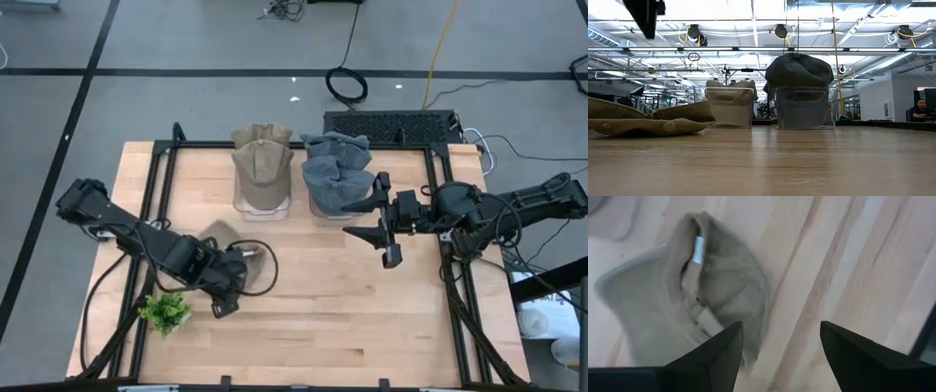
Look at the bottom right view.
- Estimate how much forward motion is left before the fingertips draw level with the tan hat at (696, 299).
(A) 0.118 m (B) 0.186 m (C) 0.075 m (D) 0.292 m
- A
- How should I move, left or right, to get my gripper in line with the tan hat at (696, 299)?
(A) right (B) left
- B
